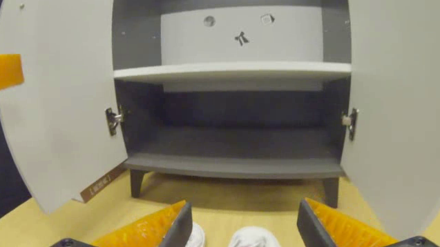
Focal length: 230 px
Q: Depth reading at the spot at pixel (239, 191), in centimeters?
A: ~50.1 centimetres
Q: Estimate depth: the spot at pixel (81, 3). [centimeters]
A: ~26.9 centimetres
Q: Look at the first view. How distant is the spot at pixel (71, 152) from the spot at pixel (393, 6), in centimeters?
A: ~49.6 centimetres
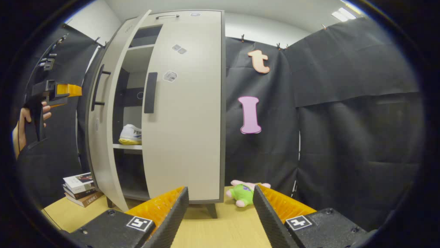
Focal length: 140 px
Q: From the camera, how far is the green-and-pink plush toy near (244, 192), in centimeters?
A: ~56.3 centimetres
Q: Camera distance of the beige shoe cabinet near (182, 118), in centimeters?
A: ~39.8 centimetres
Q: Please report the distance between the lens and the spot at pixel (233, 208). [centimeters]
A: ~48.6 centimetres
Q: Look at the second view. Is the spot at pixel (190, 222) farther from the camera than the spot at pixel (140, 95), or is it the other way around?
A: the spot at pixel (140, 95)
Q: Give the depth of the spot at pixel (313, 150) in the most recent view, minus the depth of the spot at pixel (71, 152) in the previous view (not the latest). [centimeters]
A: 55.7 centimetres
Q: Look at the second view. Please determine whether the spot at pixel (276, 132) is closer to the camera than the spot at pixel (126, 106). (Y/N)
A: N
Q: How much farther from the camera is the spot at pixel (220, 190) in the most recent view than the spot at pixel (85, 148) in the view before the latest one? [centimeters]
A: 8.7 centimetres
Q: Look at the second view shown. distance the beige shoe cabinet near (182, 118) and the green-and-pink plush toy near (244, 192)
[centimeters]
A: ~46.9 centimetres
